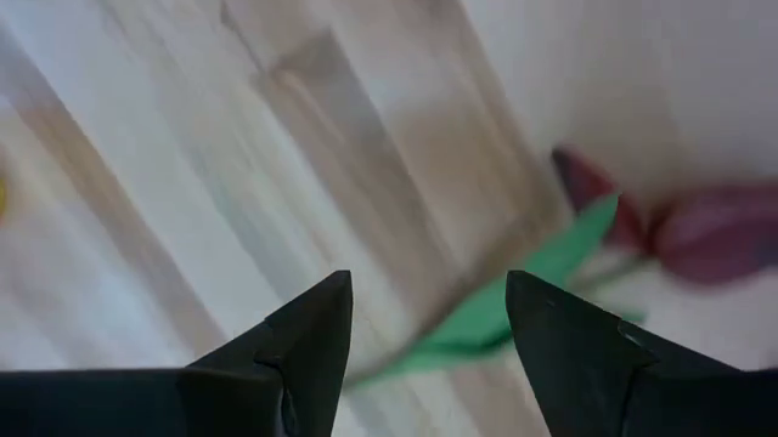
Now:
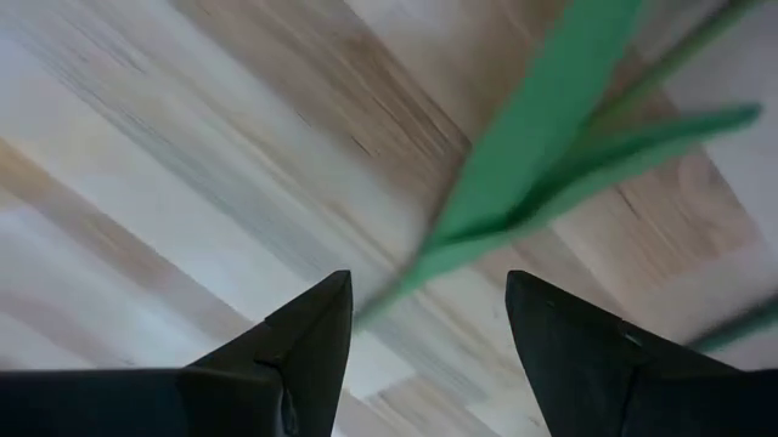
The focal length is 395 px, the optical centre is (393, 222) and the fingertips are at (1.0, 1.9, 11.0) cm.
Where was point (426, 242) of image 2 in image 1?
[415, 343]
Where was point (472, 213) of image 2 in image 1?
[456, 332]
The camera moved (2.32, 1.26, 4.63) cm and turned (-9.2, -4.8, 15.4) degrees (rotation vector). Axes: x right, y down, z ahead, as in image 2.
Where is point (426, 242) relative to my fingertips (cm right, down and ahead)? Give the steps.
Match in image 1: (415, 343)
Lens distortion: small
Corrected for the turn = (415, 343) rotated by (9.2, 4.8, -15.4) degrees = (469, 264)
Shift in x = 469 - 426 = 43 px
Pixels from centre = 469 - 393 = 76 px
Depth = (focal length * move right - pixels from centre * move ahead) / shift = (395 * 2.32 - 76 * 4.63) / 43 = (916.4 - 351.88) / 43 = 564.52 / 43 = 13.1 cm
Right of the camera = (x - centre x) * depth / focal length = (426 - 393) * 13.1 / 395 = 1.1 cm
Down from the camera = (y - centre y) * depth / focal length = (242 - 222) * 13.1 / 395 = 0.7 cm
From the fingertips = (right, down, depth) - fingertips = (1.1, 0.7, 13.1) - (1.0, 1.9, 11.0) = (0.1, -1.2, 2.1) cm
Between the fingers? no
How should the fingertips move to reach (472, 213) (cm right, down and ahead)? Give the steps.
Match in image 1: (456, 332)
Lens distortion: small
Corrected for the turn = (456, 332) rotated by (9.2, 4.8, -15.4) degrees = (506, 244)
Shift in x = 506 - 472 = 34 px
Pixels from centre = 506 - 393 = 113 px
Depth = (focal length * move right - pixels from centre * move ahead) / shift = (395 * 2.32 - 113 * 4.63) / 34 = (916.4 - 523.19) / 34 = 393.21 / 34 = 11.6 cm
Right of the camera = (x - centre x) * depth / focal length = (472 - 393) * 11.6 / 395 = 2.3 cm
Down from the camera = (y - centre y) * depth / focal length = (213 - 222) * 11.6 / 395 = -0.3 cm
From the fingertips = (right, down, depth) - fingertips = (2.3, -0.3, 11.6) - (1.0, 1.9, 11.0) = (1.3, -2.2, 0.6) cm
Between the fingers? no
